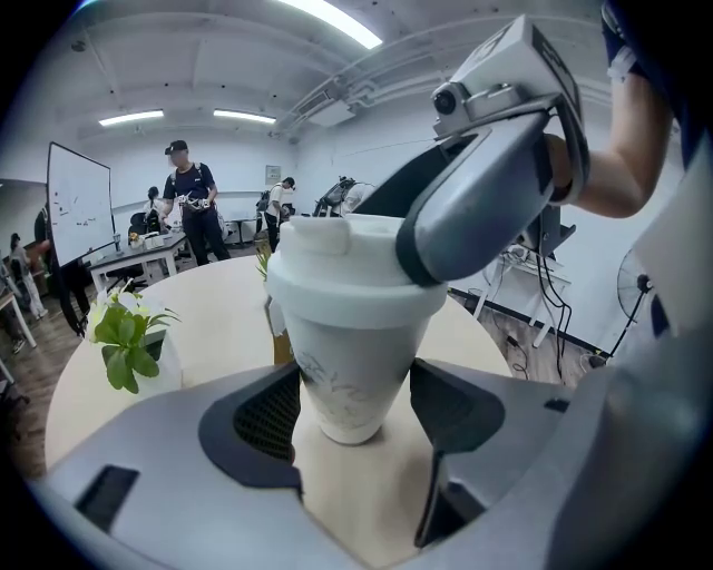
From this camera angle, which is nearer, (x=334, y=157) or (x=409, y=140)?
(x=409, y=140)

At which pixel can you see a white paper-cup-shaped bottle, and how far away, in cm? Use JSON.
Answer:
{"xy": [350, 333], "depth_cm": 5.3}

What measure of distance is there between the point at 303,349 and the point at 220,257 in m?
2.191

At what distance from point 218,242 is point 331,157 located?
3.026m

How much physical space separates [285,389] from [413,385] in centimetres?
6.5

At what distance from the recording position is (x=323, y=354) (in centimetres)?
6.1

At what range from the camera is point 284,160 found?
12.709ft

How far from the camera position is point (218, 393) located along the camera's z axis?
42mm

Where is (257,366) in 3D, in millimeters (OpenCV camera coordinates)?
(-141, 123, 207)

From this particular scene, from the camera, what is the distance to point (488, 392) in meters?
0.041

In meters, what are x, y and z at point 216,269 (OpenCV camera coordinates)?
(-0.518, -0.044, 0.521)

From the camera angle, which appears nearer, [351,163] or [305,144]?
[351,163]

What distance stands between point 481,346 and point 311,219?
347 millimetres

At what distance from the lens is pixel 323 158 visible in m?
3.375

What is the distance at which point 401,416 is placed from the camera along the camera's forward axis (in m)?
0.157

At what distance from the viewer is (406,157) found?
87.02 inches

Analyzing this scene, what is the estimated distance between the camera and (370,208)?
130mm
